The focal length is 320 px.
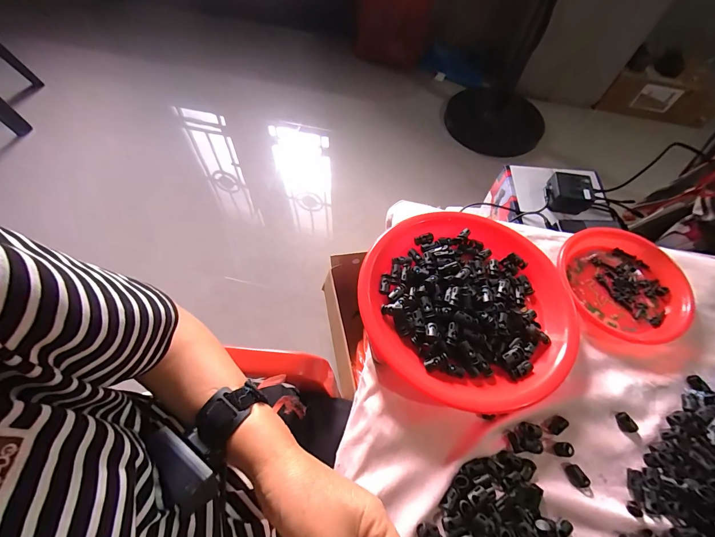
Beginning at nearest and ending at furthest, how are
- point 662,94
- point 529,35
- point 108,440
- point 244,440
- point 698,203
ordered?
1. point 108,440
2. point 244,440
3. point 698,203
4. point 529,35
5. point 662,94

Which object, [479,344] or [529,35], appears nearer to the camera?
[479,344]

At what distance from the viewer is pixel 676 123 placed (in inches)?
50.05

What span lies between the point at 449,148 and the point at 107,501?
1.495 metres

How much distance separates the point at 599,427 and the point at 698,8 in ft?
4.873

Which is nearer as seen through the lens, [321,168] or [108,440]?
[108,440]

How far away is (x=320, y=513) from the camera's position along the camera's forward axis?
9.02 inches

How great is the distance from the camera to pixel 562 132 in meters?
1.370

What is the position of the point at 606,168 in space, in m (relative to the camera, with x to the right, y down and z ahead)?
(1.145, -0.458, 1.467)

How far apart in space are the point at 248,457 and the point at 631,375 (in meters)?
0.431

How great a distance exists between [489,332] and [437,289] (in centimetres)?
7.6

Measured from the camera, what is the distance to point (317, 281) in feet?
3.105

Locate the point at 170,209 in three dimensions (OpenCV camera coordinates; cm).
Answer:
(-111.6, -34.9, 190.5)

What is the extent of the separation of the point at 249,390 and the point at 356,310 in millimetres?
635

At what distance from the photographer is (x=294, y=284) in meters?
0.940

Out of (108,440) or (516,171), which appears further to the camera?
(516,171)

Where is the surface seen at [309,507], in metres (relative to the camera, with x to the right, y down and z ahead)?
(-0.035, 0.173, 0.231)

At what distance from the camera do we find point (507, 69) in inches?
44.43

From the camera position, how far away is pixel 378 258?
0.414 m

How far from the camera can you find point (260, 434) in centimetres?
26.6

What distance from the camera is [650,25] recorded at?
0.997 metres

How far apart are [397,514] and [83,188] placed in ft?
6.991

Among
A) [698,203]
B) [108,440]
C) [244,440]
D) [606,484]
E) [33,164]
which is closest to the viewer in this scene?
[108,440]
